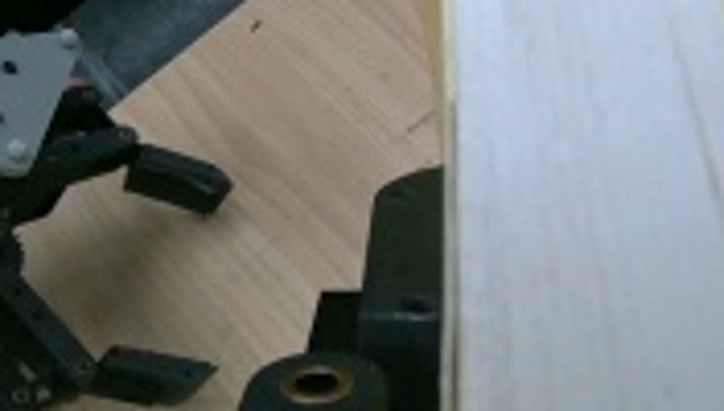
Out of the spot at [277, 47] and the spot at [14, 55], which is closer in?
spot at [14, 55]
How far back from the lens is the spot at [384, 170] (inches)? Number only.
14.7
Checking: how far is the spot at [376, 71] from my camera right now (inches)? Number only.
16.0
depth of the spot at [154, 281]
[inches] Number only.
15.3
For this image, is the spot at [277, 187] less than 7 inches away from the camera?
No.
Please report the distance between the lens and the spot at [277, 297]. [inches] Number only.
14.1
